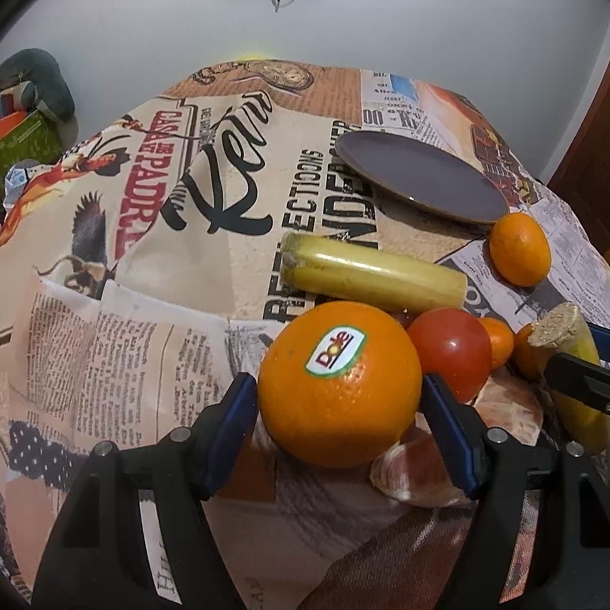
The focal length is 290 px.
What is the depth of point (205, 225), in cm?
18.6
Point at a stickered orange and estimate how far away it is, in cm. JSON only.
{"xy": [340, 383], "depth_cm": 8.5}
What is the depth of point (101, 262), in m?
0.157
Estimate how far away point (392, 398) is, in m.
0.089
